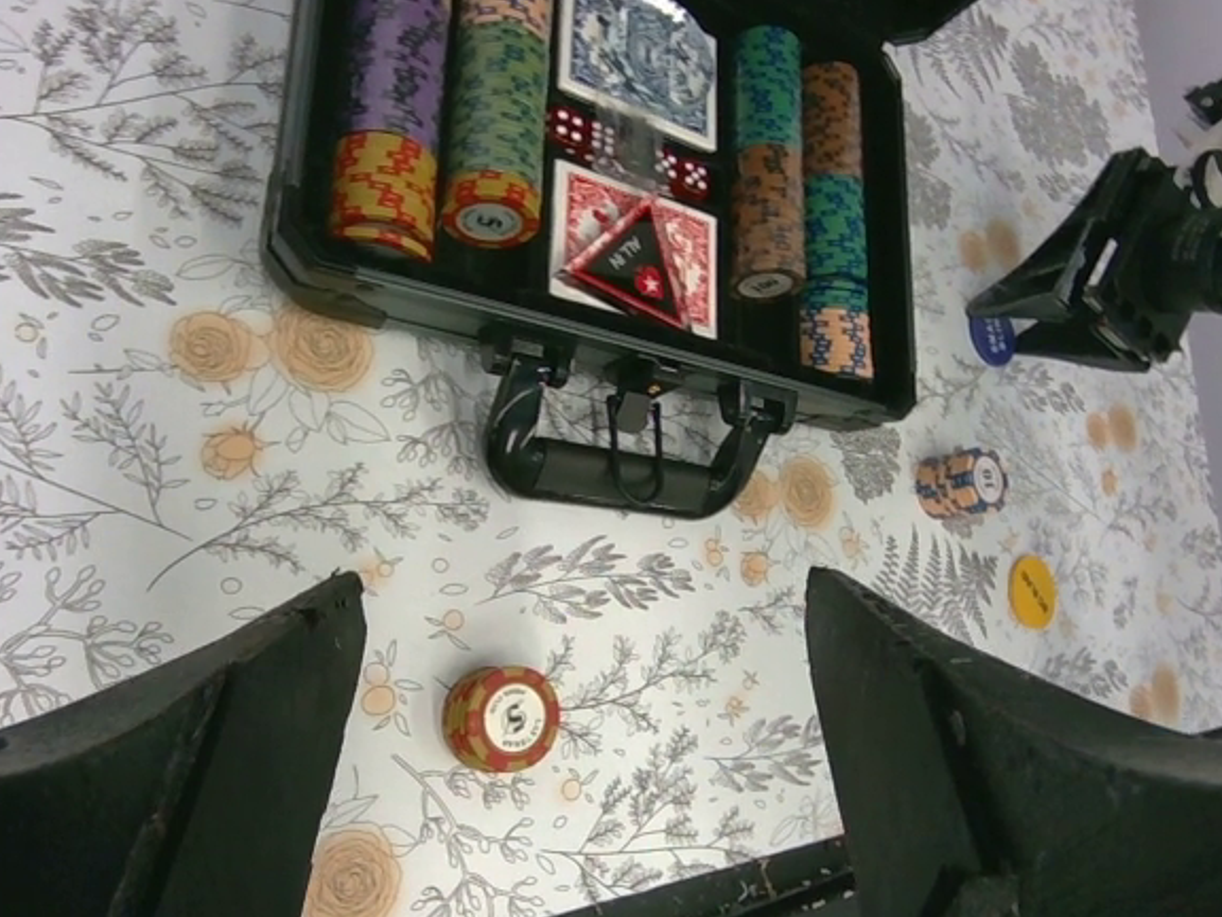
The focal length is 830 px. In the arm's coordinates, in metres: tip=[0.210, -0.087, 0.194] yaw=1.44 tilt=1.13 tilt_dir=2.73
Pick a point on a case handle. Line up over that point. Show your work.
Case handle: pixel (533, 468)
Going straight down, the gripper lands at: (323, 618)
Gap right in the picture ≈ 0.077 m
Gap up in the picture ≈ 0.062 m
Picture right, in the arm's axes = (cos(yaw), sin(yaw)) = (cos(1.44), sin(1.44)) = (0.130, 0.991)
Picture up, in the arm's axes = (-sin(yaw), cos(yaw)) = (-0.991, 0.130)
Move = gap right × picture right + gap up × picture up = 0.077 × (0.130, 0.991) + 0.062 × (-0.991, 0.130) = (-0.051, 0.084) m
Goal = tip + move = (0.210, -0.087) + (-0.051, 0.084) = (0.159, -0.003) m
Length of the move = √((-0.051)² + 0.084²) = 0.098 m
Lined up already (within 0.02 m)? 0.098 ≥ 0.02, so no
